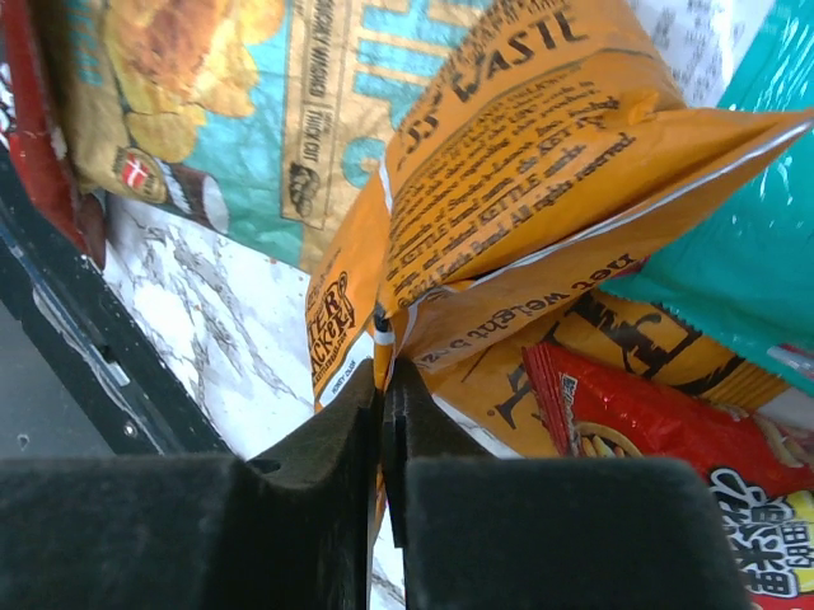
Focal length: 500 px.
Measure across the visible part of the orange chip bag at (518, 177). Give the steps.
True span ~ 12.8 cm
Edges: (311, 350), (660, 60)
Span in the image = sqrt((660 - 311)**2 + (350 - 60)**2) = 454 px
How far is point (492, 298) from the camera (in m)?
0.115
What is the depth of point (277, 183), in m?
0.220
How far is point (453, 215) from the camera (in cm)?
10.5
